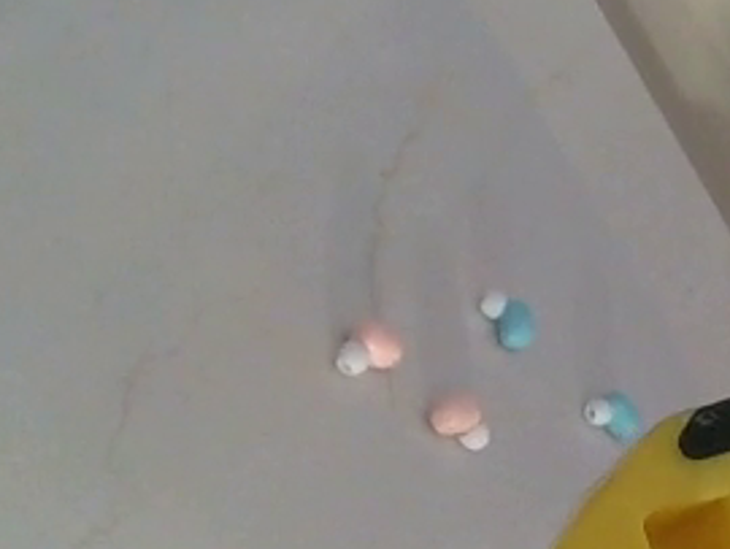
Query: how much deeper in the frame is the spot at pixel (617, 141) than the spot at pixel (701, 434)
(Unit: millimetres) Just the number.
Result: 478
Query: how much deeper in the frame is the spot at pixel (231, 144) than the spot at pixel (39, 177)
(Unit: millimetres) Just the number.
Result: 55
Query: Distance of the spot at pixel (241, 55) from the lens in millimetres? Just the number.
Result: 436
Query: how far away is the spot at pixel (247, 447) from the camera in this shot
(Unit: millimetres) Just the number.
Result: 353
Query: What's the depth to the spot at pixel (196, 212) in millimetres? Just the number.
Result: 386
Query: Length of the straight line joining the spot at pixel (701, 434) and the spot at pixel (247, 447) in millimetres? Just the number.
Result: 253
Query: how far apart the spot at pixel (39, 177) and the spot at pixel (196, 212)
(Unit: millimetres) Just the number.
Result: 53
